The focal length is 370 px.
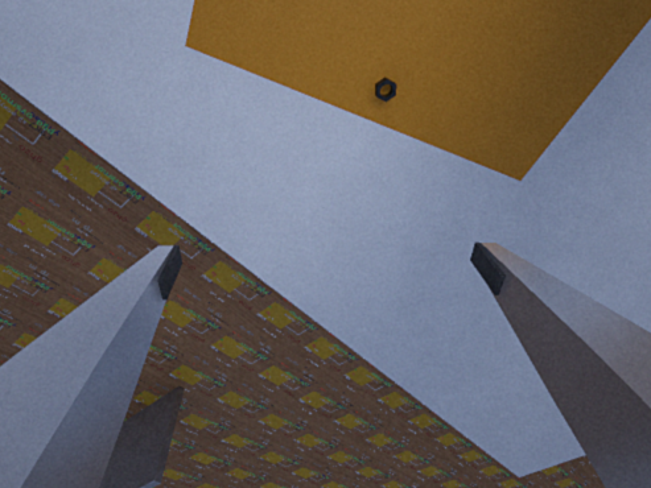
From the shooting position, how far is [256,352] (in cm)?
194.8

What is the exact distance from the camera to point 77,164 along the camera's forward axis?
125.2 cm

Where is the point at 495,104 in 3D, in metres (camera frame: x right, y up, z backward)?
(0.178, 0.147, -0.396)

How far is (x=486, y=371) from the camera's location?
68.8cm

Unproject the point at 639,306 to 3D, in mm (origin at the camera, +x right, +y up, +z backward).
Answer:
(489, -97, -614)

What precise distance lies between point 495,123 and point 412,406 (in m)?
2.300

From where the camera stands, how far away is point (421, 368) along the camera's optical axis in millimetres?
669

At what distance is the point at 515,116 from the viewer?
15.98 inches

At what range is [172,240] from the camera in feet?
4.858

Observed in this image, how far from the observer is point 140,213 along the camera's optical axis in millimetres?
1391

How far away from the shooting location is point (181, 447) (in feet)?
8.121

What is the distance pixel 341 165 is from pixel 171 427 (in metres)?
1.970

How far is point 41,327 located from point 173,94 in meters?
1.900

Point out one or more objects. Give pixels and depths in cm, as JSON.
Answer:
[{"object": "nut", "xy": [391, 91], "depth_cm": 37.1}]
